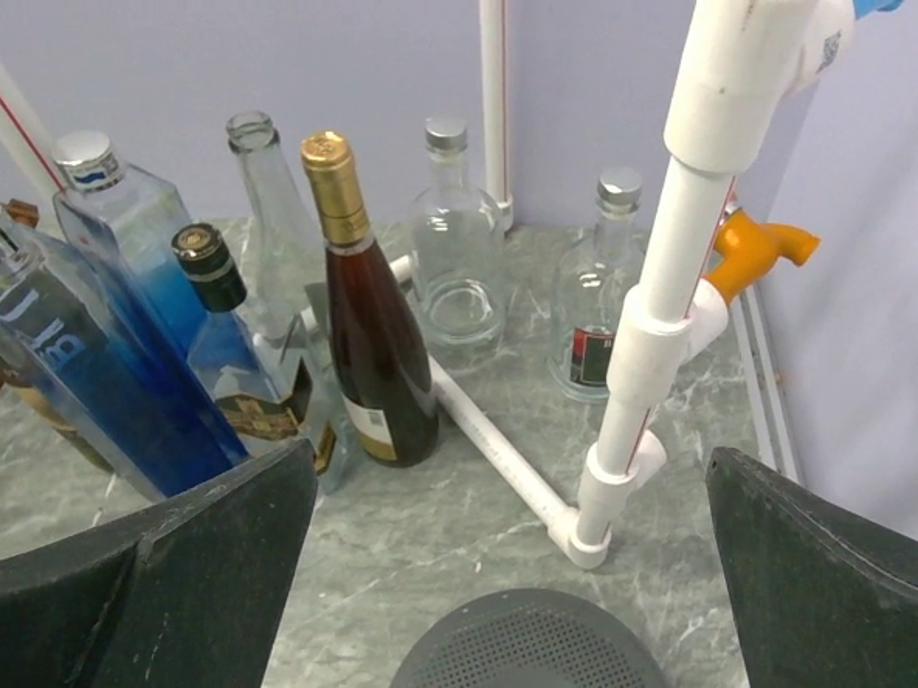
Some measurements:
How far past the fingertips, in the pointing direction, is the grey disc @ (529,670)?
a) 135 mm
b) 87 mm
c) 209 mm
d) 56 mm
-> d)
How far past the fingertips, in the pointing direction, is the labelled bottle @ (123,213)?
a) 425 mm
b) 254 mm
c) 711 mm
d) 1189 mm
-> b)
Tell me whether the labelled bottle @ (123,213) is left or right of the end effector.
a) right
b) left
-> b)
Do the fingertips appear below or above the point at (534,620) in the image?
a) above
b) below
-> a)
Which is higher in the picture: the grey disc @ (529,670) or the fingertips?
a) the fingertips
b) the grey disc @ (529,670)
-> a)
